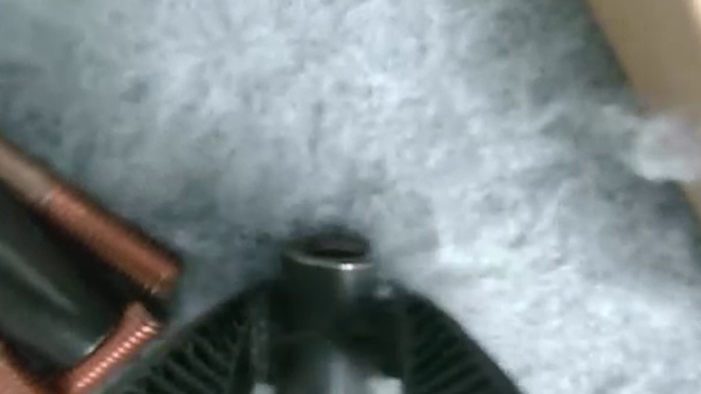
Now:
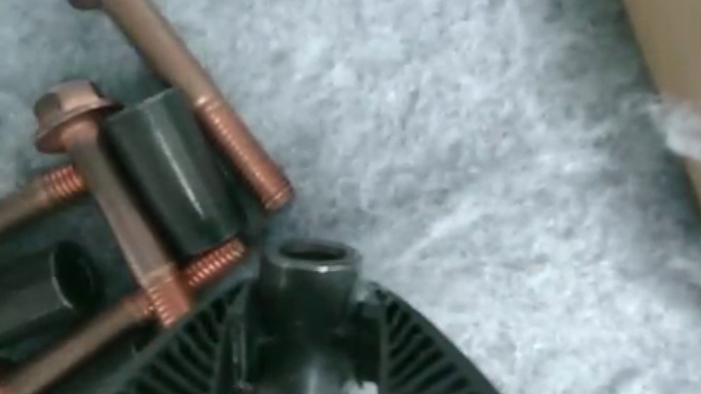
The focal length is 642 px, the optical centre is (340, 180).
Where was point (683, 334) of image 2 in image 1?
[673, 331]
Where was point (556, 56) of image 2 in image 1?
[482, 30]
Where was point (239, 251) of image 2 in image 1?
[147, 339]
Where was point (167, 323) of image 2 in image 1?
out of view
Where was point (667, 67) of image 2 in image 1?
[622, 36]
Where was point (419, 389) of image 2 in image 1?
on the gripper
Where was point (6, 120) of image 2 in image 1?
out of view
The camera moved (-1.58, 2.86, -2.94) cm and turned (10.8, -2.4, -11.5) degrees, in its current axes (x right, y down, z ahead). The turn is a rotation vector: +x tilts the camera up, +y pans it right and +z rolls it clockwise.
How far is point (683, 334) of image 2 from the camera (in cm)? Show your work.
Match in image 1: (673, 331)
Lens distortion: small
Without the rotation = (673, 331) rotated by (-10.8, 2.4, 11.5) degrees = (682, 546)
Shift in y = 546 − 334 = 212 px
Pixels from centre = 546 − 180 = 366 px
Depth = (focal length × move down − pixels from centre × move ahead) ÷ shift = (642 × 2.86 − 366 × (-2.94)) ÷ 212 = (1836.12 − (-1076.04)) ÷ 212 = 2912.16 ÷ 212 = 13.7 cm
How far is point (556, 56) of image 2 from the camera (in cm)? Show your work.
Match in image 1: (482, 30)
Lens distortion: small
Without the rotation = (482, 30) rotated by (-10.8, 2.4, 11.5) degrees = (522, 185)
Shift in y = 185 − 56 = 129 px
Pixels from centre = 185 − 180 = 5 px
Depth = (focal length × move down − pixels from centre × move ahead) ÷ shift = (642 × 2.86 − 5 × (-2.94)) ÷ 129 = (1836.12 − (-14.7)) ÷ 129 = 1850.82 ÷ 129 = 14.3 cm
